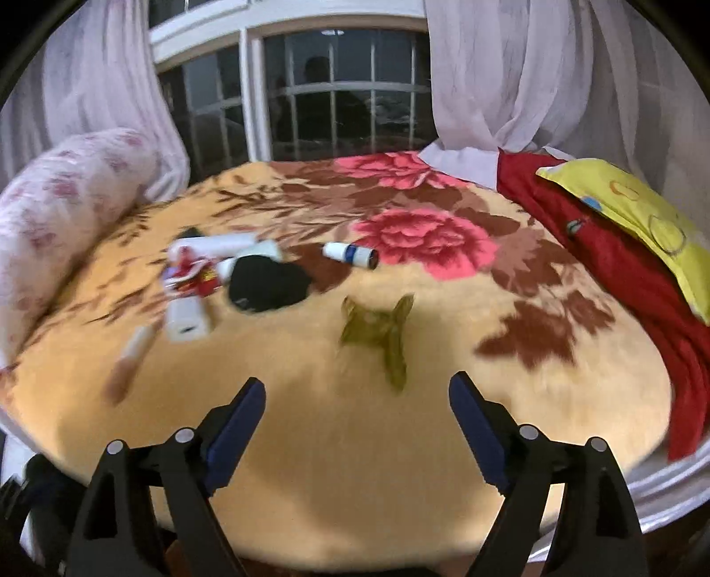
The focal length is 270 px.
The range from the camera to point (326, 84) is 21.6in.
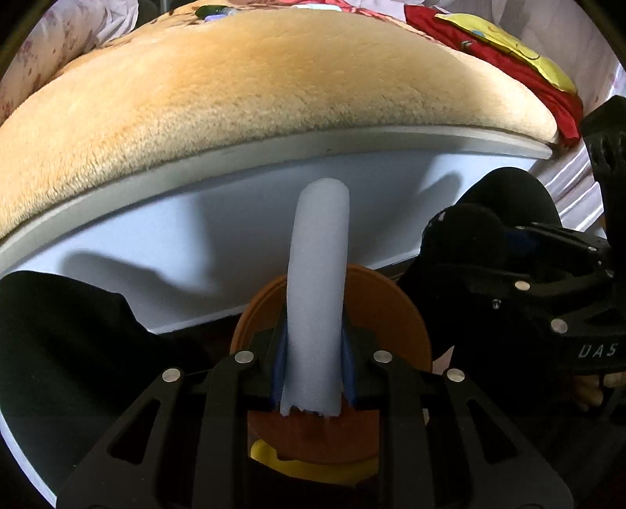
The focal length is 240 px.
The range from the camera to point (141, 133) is 3.0in.
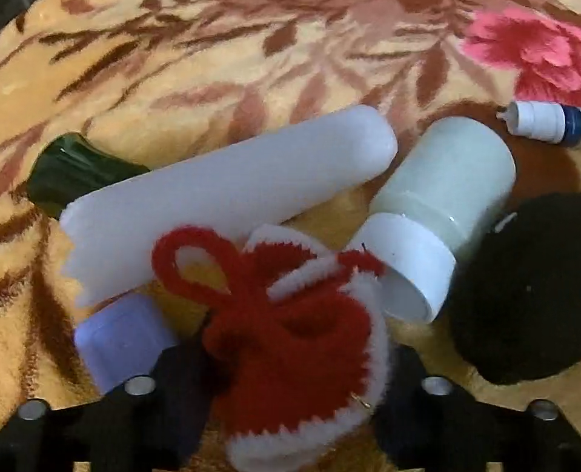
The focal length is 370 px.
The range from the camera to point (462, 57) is 7.9in.
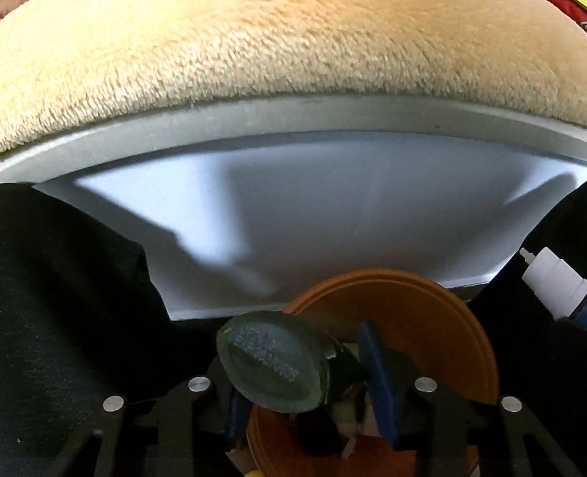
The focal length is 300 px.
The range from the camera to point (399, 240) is 10.8in.
